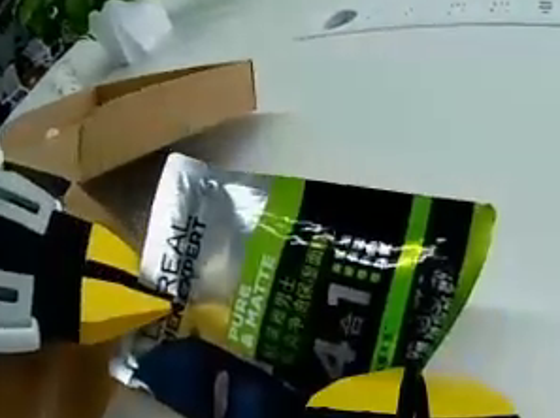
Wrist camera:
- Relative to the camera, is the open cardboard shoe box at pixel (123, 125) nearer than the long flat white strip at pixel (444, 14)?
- Yes
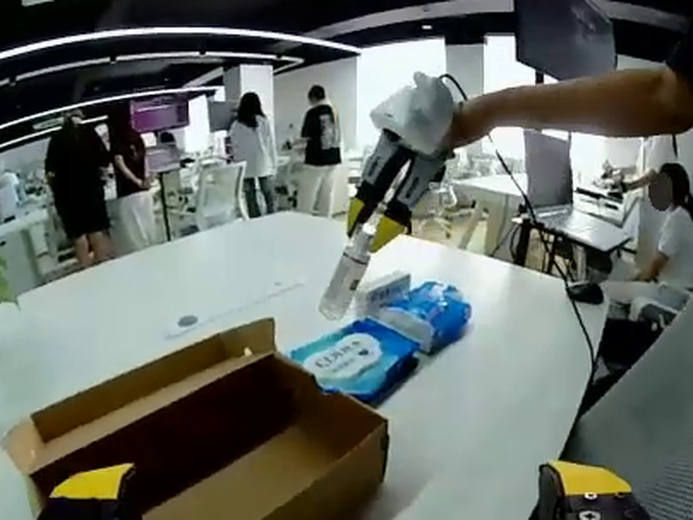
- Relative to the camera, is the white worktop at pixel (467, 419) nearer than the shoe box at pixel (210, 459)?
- No
